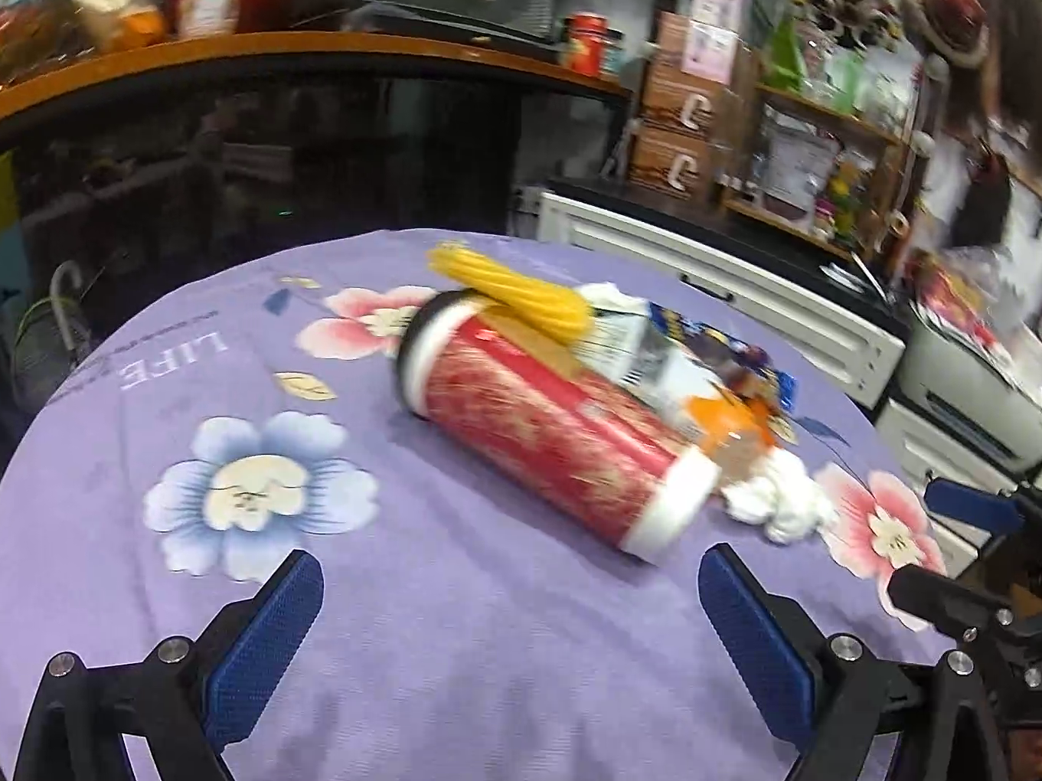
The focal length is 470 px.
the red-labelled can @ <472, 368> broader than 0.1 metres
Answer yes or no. No
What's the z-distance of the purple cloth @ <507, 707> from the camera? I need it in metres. 0.168
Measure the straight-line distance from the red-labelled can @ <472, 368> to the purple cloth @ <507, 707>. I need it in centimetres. 16.1
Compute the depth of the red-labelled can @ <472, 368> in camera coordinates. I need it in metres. 0.237
